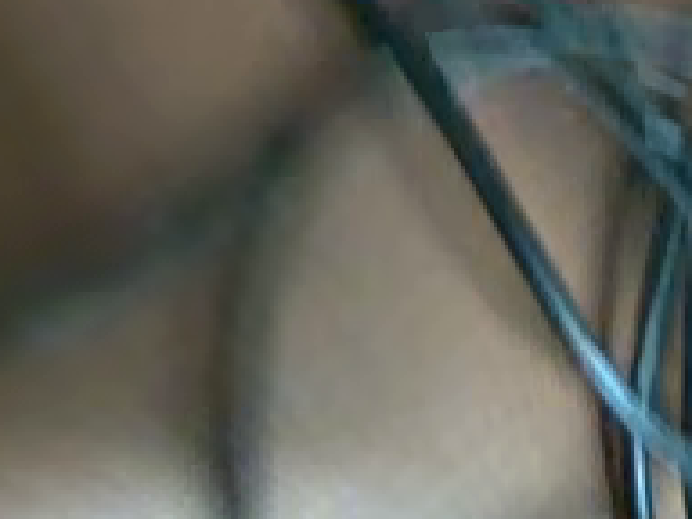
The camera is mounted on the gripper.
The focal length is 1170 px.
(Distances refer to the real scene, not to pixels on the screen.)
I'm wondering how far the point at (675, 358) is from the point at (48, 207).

10.7 cm.

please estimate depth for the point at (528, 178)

19.7 cm.

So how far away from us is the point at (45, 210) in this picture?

17.8 cm.

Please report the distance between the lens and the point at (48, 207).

17.8 cm.

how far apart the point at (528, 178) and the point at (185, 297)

6.0 cm.

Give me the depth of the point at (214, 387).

18.1 cm.

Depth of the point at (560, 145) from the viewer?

19.9 cm.

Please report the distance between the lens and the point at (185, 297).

18.1 cm.

